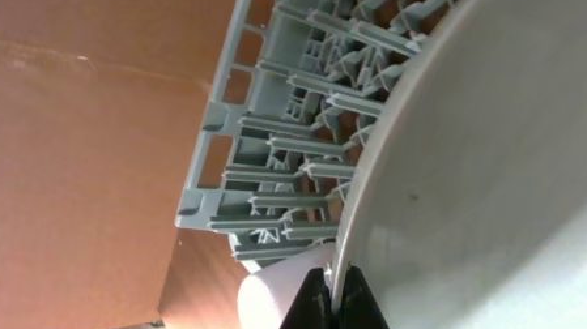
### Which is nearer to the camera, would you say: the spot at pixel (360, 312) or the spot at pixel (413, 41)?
Should be the spot at pixel (360, 312).

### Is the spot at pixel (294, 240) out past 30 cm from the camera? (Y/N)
Y

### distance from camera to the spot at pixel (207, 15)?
It's about 56.3 cm away.

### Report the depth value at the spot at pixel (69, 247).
The spot at pixel (69, 247) sits about 60.3 cm away.

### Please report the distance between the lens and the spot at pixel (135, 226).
Estimated at 64.0 cm.

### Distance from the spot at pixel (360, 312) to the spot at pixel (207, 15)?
About 55.3 cm, straight-line.

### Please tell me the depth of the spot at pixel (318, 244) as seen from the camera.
The camera is 39.1 cm from the spot at pixel (318, 244).

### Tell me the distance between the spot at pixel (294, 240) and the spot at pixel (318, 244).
About 4.3 cm, straight-line.

